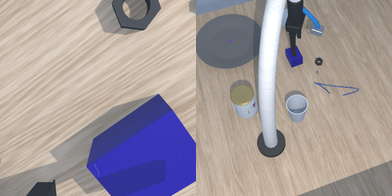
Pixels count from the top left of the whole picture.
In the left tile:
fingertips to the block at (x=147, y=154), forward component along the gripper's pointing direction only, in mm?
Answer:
The forward offset of the block at (x=147, y=154) from the gripper's fingertips along the tool axis is 31 mm.
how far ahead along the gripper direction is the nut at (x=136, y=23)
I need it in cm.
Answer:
The remaining forward travel before the fingers are even with the nut at (x=136, y=23) is 5.8 cm.
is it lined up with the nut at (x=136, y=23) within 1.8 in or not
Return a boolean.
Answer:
false
